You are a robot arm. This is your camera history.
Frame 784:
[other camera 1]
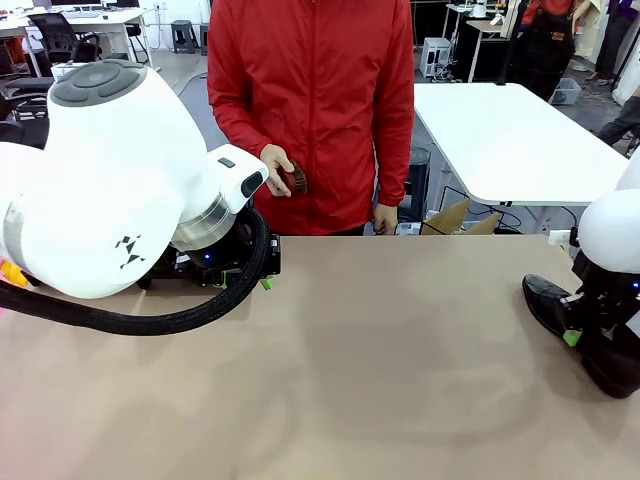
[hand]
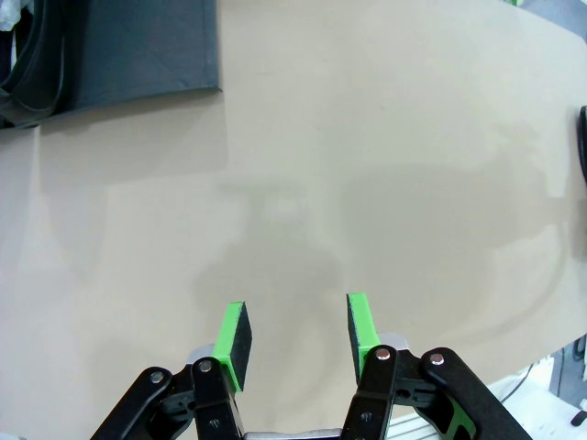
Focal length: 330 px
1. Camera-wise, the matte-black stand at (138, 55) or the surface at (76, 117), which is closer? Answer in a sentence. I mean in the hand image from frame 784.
When the matte-black stand at (138, 55) and the surface at (76, 117) are compared by distance to the camera, the closer is the matte-black stand at (138, 55).
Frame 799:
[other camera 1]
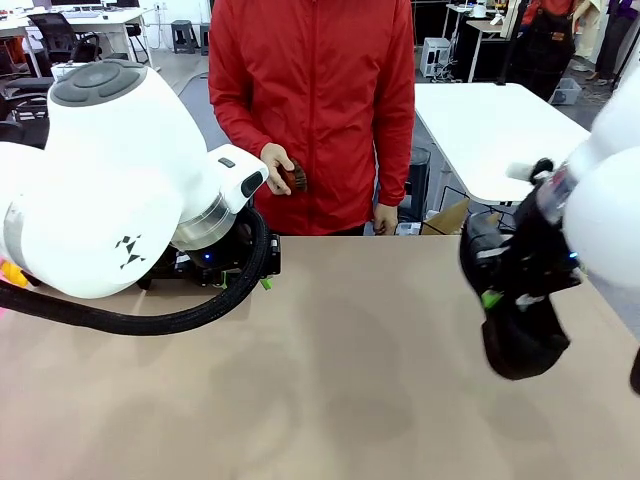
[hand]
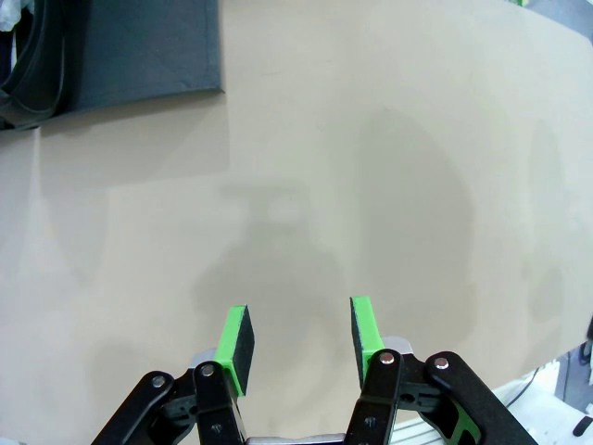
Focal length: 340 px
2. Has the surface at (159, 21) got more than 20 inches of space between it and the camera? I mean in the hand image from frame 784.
No.
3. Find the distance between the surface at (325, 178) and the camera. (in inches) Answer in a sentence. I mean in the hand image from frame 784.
The surface at (325, 178) appears at a camera distance of 14 inches.
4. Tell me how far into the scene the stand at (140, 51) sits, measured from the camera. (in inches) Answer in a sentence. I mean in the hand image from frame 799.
The depth of the stand at (140, 51) is 10 inches.
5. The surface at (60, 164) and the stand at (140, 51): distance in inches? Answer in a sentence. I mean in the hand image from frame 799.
The real-world distance between the surface at (60, 164) and the stand at (140, 51) is approximately 6 inches.
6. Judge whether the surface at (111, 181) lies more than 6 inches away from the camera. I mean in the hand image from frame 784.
Yes.
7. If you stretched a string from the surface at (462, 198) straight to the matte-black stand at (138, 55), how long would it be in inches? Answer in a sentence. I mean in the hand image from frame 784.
A string stretched from the surface at (462, 198) to the matte-black stand at (138, 55) would measure 15 inches.
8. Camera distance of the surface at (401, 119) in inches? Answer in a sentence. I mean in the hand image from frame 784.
The camera is separated from the surface at (401, 119) by 14 inches.
